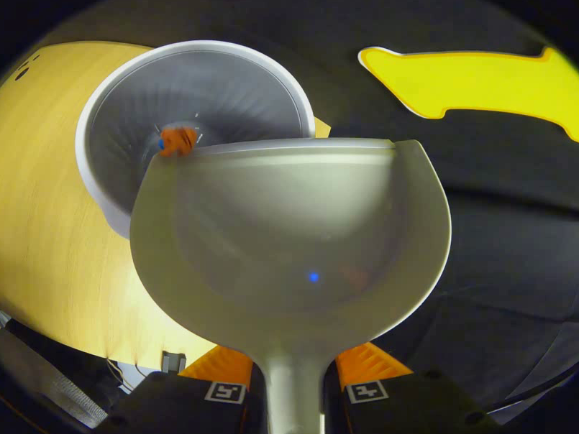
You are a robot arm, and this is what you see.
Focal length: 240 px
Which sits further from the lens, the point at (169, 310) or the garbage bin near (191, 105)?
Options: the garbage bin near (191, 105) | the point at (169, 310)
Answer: the garbage bin near (191, 105)
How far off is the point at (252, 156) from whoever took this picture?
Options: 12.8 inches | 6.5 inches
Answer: 6.5 inches
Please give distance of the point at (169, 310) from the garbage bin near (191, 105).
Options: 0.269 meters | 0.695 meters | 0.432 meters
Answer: 0.269 meters
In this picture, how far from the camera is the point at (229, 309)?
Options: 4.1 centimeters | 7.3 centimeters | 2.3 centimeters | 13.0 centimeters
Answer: 13.0 centimeters
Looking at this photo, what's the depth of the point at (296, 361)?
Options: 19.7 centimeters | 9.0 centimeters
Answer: 9.0 centimeters
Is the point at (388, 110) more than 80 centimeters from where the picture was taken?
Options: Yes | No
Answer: No
